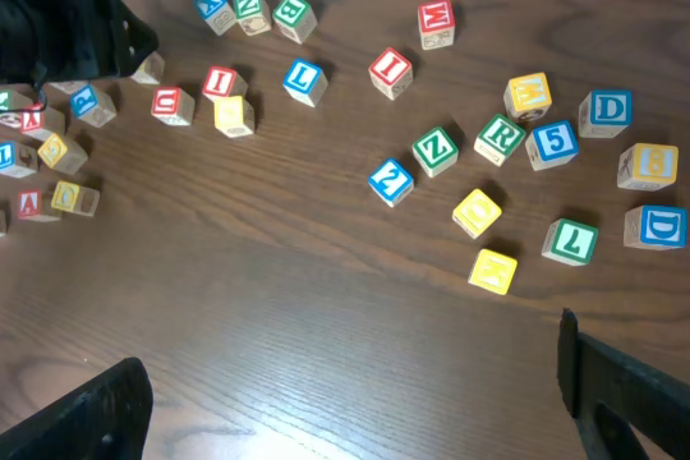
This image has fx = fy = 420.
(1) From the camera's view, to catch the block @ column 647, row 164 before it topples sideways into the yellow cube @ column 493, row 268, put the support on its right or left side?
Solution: left
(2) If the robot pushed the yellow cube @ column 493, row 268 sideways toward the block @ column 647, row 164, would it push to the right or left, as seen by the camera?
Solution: right
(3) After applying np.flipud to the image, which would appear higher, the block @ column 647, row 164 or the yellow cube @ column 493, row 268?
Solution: the yellow cube
